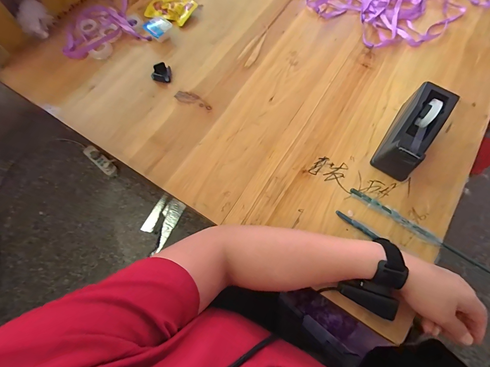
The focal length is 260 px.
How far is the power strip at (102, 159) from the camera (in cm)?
122.1
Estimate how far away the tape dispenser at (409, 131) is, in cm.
42.1
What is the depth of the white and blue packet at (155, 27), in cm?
54.8
